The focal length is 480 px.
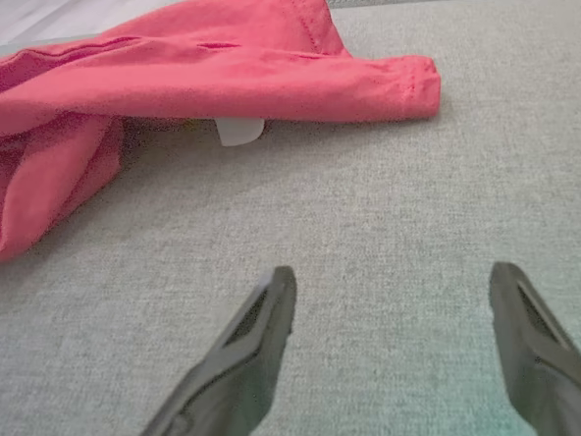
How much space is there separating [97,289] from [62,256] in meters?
0.03

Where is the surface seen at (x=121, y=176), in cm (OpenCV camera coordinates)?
(-6.9, -1.7, 21.8)

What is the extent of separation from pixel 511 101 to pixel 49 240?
0.652ft

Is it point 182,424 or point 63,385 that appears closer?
point 182,424

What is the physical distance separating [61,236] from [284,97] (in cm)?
9.9

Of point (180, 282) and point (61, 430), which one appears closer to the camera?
point (61, 430)

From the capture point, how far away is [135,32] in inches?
10.27

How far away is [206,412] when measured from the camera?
0.07 metres

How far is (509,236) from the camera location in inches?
6.02

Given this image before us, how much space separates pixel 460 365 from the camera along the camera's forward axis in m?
0.13

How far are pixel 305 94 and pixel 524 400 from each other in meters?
0.15

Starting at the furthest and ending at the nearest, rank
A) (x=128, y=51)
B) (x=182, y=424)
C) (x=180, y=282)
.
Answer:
(x=128, y=51), (x=180, y=282), (x=182, y=424)

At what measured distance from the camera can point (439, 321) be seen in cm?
13.7

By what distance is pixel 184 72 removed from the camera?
0.680ft

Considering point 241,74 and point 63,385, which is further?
point 241,74

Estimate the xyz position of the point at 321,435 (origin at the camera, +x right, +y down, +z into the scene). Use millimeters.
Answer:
(8, 57, 124)

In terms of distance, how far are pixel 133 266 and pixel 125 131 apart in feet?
0.29

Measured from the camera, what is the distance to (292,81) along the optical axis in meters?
0.20

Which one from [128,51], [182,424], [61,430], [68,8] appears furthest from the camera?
[68,8]

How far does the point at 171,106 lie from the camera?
19.2 cm

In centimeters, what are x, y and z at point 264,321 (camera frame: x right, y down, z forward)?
(-0.5, 1.9, 9.2)

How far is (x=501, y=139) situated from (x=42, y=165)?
0.566 feet

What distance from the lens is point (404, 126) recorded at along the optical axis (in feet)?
0.68
